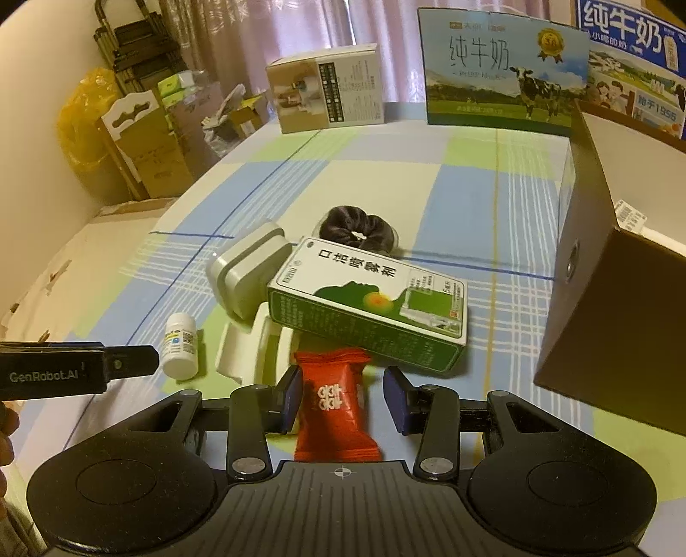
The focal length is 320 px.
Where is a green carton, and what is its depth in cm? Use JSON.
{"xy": [364, 309], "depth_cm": 17.3}
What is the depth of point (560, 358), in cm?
14.2
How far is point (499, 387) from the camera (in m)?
0.174
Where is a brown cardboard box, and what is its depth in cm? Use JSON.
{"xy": [613, 300], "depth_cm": 10.0}
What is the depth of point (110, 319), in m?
0.275
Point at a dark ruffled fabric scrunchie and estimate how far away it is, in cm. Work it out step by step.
Position in the image: (358, 225)
Endpoints: (324, 219), (394, 237)
Apparent span = √((394 − 324)² + (237 − 219)²) = 72 px
Physical span ≈ 5.7 cm
Depth = focal length × physical span ÷ apparent span = 320 × 5.7 ÷ 72 = 25.3 cm
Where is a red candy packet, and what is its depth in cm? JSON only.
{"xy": [333, 403], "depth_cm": 16.3}
